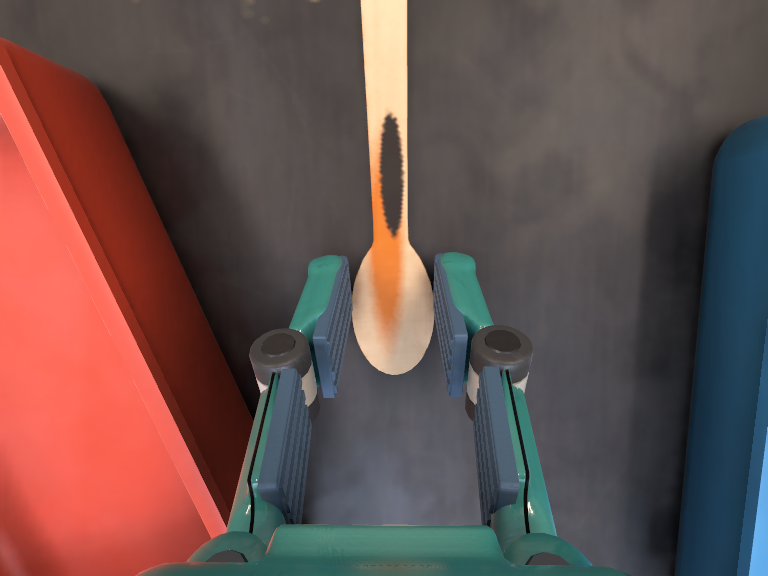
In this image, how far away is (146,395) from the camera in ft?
0.364

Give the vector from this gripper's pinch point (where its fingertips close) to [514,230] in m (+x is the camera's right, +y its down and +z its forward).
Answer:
(0.045, -0.028, 0.013)

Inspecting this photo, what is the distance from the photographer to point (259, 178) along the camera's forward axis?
150mm

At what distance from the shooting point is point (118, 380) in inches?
6.30

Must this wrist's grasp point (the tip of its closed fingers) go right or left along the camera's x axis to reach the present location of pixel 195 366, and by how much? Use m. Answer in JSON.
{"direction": "left", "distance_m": 0.066}

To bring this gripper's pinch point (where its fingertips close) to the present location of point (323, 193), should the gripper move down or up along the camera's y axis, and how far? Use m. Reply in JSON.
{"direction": "up", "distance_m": 0.041}

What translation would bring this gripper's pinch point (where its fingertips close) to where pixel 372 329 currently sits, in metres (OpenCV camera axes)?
(-0.007, 0.009, 0.018)

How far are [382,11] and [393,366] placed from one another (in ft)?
0.413

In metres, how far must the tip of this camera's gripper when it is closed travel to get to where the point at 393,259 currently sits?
0.022

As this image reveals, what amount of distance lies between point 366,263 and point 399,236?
0.052 ft

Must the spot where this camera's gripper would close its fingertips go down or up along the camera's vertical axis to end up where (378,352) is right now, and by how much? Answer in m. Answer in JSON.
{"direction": "down", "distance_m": 0.018}

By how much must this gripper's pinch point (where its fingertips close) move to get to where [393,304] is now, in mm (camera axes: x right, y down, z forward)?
(1, 0, 17)

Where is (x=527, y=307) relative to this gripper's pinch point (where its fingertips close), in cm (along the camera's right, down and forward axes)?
(5.2, 0.1, 1.7)

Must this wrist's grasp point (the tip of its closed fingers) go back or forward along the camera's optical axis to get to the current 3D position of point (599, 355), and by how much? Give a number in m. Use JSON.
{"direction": "forward", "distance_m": 0.019}

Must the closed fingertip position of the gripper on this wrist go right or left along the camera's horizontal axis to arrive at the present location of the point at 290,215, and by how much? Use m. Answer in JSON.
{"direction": "left", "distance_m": 0.038}

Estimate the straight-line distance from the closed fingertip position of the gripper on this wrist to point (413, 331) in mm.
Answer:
22

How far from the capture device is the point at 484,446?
0.086 metres

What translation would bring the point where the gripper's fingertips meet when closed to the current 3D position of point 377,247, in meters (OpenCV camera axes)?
(-0.005, -0.021, 0.014)

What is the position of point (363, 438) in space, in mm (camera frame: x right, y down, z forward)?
(-8, 61, 164)
